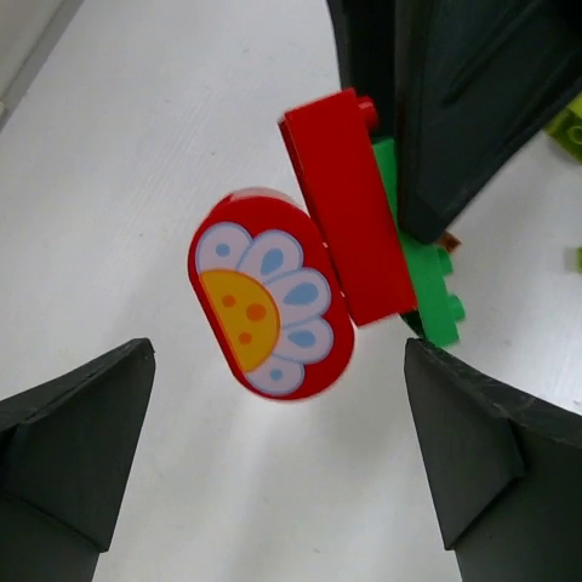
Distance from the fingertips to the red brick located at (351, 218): 4.8 cm.
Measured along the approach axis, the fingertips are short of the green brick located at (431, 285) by 0.7 cm.
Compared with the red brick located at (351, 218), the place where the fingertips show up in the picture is lower.
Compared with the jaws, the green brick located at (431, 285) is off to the right.
